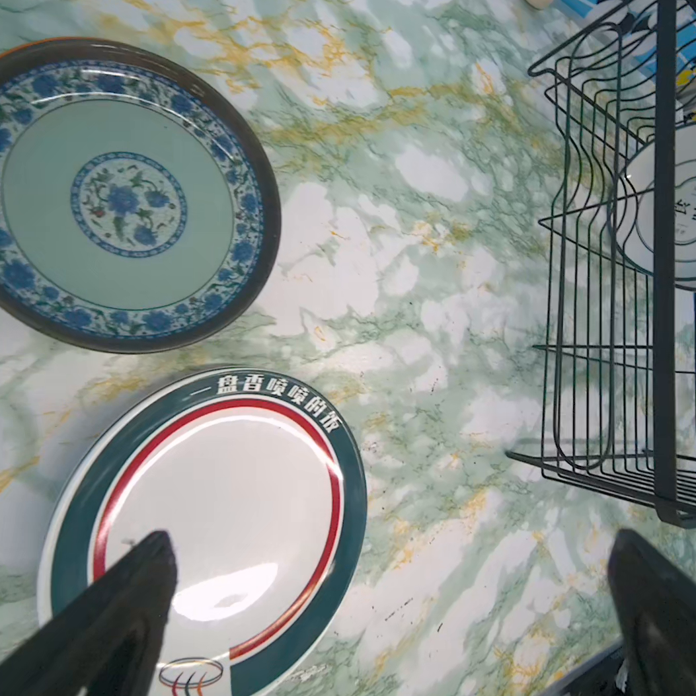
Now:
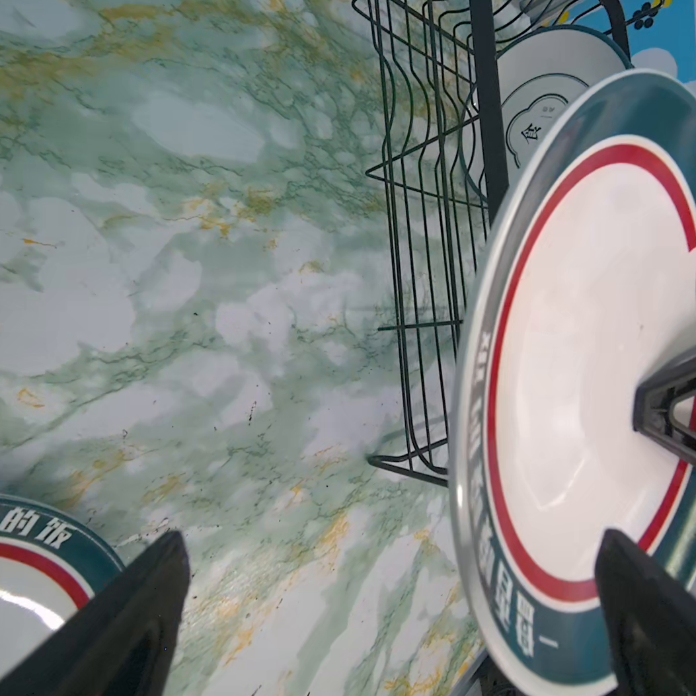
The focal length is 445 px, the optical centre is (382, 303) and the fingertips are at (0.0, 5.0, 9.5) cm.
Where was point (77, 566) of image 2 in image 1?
[334, 449]
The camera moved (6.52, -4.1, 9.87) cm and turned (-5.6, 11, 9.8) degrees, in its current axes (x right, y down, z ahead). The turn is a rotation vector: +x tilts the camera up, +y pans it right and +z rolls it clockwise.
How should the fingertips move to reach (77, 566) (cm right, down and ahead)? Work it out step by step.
In image 1: (334, 449)
Lens distortion: small
Without the rotation = (334, 449) rotated by (5.6, -11, -9.8) degrees = (270, 420)
Shift in x = 270 - 77 = 193 px
Pixels from centre = 270 - 382 = -112 px
Depth = (focal length · move right - pixels from centre · move ahead) / shift = (445 · 6.52 - (-112) · 9.87) / 193 = (2901.4 - (-1105.44)) / 193 = 4006.84 / 193 = 20.8 cm
Right of the camera ≈ -14.4 cm
Down from the camera ≈ 11.6 cm
Offset = (right, down, depth) - fingertips = (-14.4, 11.6, 20.8) - (0.0, 5.0, 9.5) = (-14.4, 6.6, 11.3) cm
Between the fingers? no
